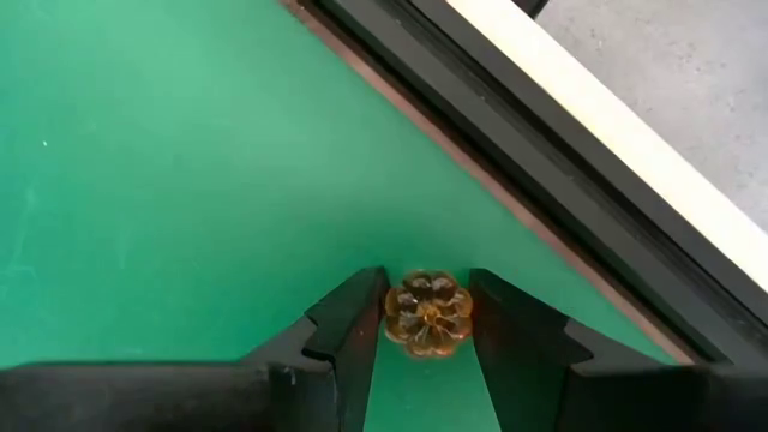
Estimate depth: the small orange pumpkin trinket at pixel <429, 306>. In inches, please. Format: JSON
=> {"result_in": 3.9}
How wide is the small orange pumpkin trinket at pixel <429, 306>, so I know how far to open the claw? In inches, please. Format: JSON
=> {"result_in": 0.9}
